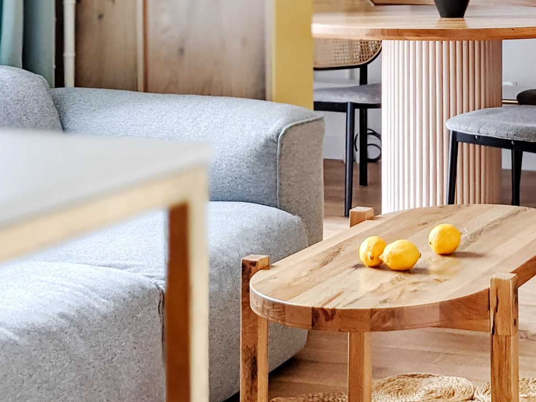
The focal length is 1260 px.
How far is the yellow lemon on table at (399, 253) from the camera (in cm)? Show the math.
Endpoints: (382, 255), (421, 255)
Real span ≈ 6.8 cm
Apparent span = 421 − 382 = 39 px
Depth = focal length × real span ÷ apparent span = 1260 × 6.8 ÷ 39 = 219.7 cm
